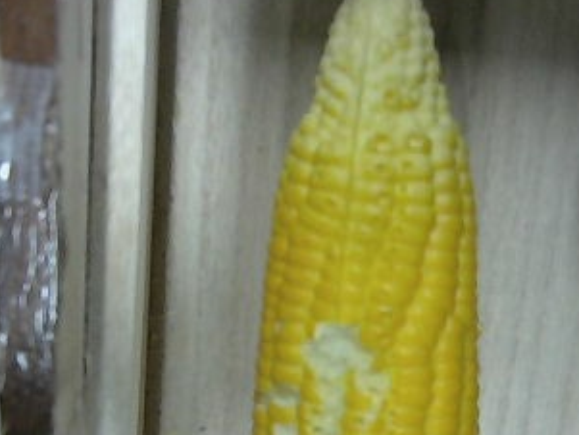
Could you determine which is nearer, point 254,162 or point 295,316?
point 295,316

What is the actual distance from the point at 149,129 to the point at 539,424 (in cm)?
13.2

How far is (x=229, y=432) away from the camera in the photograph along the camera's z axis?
226 millimetres

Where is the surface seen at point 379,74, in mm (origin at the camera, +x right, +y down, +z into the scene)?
(16, -25, 159)

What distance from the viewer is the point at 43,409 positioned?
14.5 cm

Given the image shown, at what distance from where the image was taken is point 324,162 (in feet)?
0.533

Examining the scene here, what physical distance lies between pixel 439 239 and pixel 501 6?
82mm

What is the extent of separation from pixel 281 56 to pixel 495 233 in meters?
0.070

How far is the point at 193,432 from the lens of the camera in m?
0.224

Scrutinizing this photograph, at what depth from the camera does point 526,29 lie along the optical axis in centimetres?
21.9

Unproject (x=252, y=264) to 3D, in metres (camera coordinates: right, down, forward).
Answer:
(-0.009, 0.012, 0.221)

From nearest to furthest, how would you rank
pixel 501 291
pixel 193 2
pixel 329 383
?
pixel 329 383
pixel 193 2
pixel 501 291

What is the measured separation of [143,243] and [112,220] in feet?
0.042

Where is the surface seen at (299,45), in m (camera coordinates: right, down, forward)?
(0.002, -0.040, 0.214)

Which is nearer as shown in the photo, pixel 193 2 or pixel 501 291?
pixel 193 2

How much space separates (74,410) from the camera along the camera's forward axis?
161 mm

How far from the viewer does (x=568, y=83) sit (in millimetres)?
222

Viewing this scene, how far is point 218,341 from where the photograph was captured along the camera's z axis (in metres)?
0.222

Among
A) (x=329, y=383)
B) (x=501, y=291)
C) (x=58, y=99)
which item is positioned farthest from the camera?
(x=501, y=291)

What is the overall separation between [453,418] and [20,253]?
0.083 m

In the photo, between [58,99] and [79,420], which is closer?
[58,99]

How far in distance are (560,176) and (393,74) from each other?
0.085m

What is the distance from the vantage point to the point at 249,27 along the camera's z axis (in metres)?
0.212
